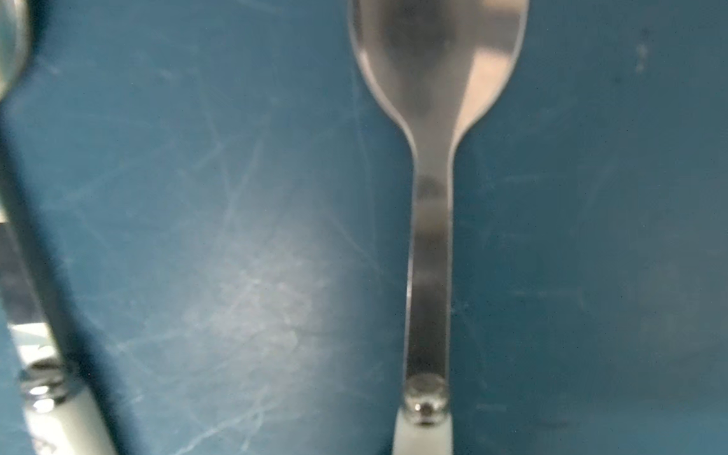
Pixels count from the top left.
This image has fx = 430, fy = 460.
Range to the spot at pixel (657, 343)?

About 7.1 centimetres.

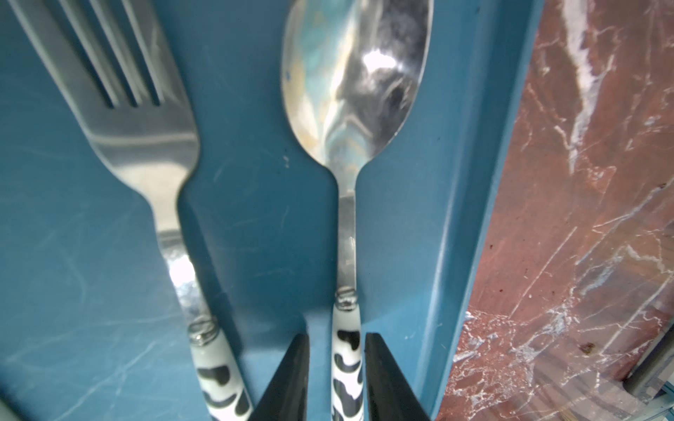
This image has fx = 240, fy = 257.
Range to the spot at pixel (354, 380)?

About 9.6 centimetres.

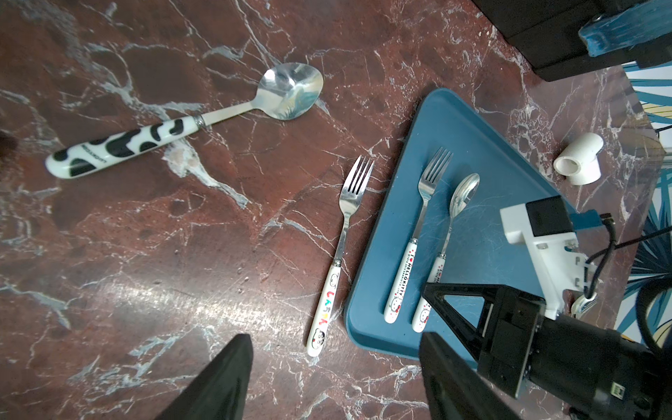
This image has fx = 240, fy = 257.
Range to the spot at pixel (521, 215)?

About 20.7 centimetres.

